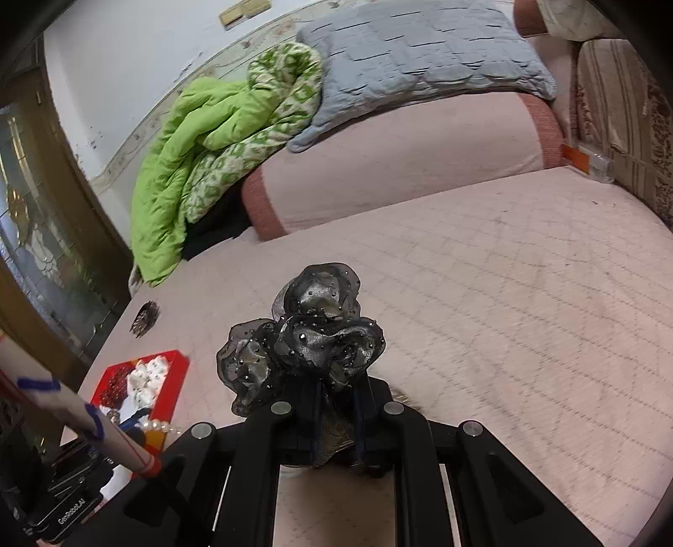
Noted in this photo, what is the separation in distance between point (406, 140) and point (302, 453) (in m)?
0.519

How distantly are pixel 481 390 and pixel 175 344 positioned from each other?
1.477 feet

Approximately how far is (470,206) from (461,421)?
0.332 meters

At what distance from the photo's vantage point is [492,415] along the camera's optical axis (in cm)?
14.7

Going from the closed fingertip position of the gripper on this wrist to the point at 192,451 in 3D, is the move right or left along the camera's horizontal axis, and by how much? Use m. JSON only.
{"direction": "left", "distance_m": 0.040}

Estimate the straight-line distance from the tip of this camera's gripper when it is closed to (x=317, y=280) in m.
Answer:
0.043

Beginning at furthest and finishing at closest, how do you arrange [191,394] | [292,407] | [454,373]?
[191,394]
[454,373]
[292,407]

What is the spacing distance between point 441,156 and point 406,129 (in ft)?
0.283

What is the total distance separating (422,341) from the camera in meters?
0.225

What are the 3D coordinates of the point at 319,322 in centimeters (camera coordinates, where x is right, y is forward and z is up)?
(-0.5, 10.4, -1.3)

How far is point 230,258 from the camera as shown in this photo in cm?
57.3

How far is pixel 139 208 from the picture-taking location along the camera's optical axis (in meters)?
0.622

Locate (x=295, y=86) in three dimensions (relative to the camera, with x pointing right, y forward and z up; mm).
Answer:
(-77, 418, 434)

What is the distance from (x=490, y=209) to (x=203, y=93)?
742 millimetres

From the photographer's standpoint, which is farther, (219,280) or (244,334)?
(219,280)

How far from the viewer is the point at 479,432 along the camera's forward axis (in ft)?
0.201

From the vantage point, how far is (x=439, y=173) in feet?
1.442

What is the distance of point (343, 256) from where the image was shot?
0.384 m

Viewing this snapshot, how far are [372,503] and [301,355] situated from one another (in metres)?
0.134

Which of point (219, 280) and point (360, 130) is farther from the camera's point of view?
point (219, 280)

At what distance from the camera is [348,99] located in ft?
1.312

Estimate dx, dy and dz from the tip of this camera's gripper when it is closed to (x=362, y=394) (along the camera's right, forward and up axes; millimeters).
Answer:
(10, -43, 0)

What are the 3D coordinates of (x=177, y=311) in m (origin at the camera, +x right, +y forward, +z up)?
(-0.330, 0.481, -0.043)

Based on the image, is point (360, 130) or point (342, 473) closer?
point (342, 473)

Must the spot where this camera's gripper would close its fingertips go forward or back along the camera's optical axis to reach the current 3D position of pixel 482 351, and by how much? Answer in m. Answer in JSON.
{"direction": "forward", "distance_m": 0.061}

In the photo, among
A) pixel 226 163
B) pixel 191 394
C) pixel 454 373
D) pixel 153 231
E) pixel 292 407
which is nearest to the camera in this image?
pixel 292 407

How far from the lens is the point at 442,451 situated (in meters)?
0.063
